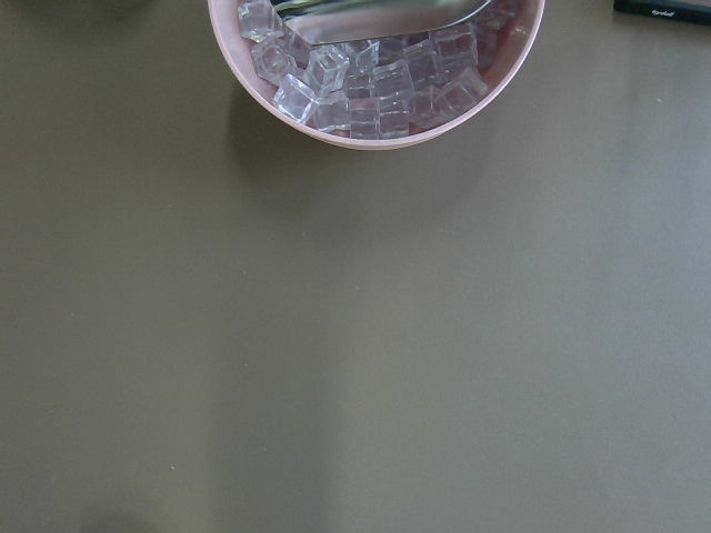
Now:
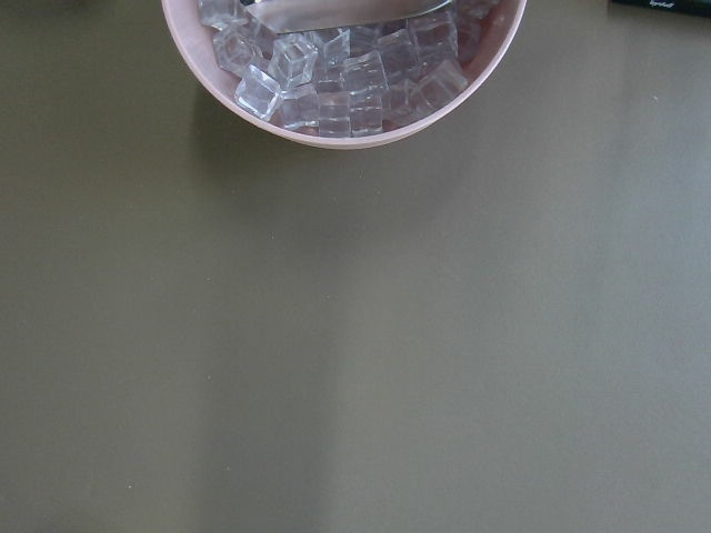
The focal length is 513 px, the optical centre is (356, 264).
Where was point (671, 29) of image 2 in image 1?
[672, 36]
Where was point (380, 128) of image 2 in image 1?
[406, 130]
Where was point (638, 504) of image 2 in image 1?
[649, 479]
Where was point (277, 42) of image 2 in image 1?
[312, 53]
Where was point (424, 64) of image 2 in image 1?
[447, 72]
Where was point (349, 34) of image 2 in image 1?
[378, 45]
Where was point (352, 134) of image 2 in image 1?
[380, 137]
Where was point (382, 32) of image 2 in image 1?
[408, 43]
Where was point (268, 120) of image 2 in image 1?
[304, 123]
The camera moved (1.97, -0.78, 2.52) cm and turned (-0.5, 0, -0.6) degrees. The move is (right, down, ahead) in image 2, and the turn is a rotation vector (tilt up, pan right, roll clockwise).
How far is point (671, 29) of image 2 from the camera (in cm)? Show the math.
Same point in image 1: (672, 36)
Lens distortion: small
Without the rotation = (672, 36) rotated by (0.5, 0, 0.6) degrees = (676, 34)
Disparity in x = 676 - 671 = 5 px, too small to triangulate
Depth ≈ 35.5 cm
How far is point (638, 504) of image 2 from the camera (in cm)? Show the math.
Same point in image 1: (649, 479)
Lens distortion: small
Without the rotation = (649, 479) rotated by (0.5, 0, 0.6) degrees = (646, 477)
Disparity in y = 477 - 504 = -27 px
Pixels from centre = 477 - 264 = 213 px
Depth = (focal length · move down - pixels from centre · move ahead) / disparity = (513 · (-0.78) - 213 · 2.52) / (-27) = (-400.14 - 536.76) / (-27) = -936.9 / (-27) = 34.7 cm
